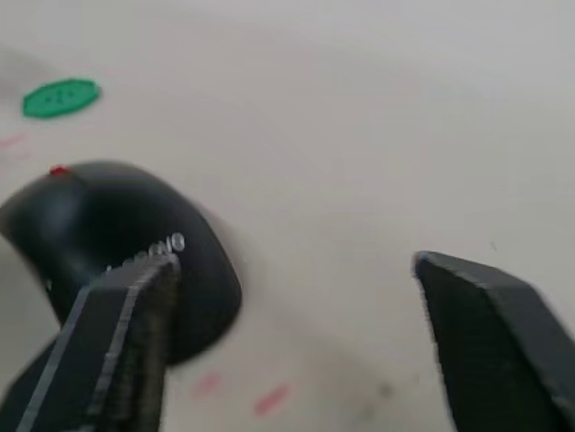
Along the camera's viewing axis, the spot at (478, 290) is 79 mm out.
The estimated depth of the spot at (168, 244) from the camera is 167 mm.
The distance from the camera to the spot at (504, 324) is 72 mm.
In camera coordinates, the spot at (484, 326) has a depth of 77 mm.
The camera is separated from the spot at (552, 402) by 63 mm.
